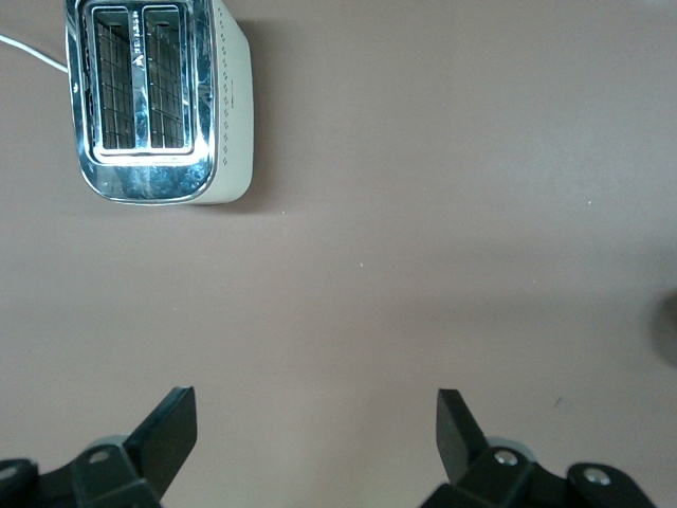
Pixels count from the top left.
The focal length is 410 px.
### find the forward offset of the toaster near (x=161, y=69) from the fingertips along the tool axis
30.6 cm

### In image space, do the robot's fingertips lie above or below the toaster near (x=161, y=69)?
below

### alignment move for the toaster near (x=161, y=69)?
18.9 cm to the left, 24.5 cm up

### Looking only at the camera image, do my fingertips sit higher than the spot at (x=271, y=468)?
yes

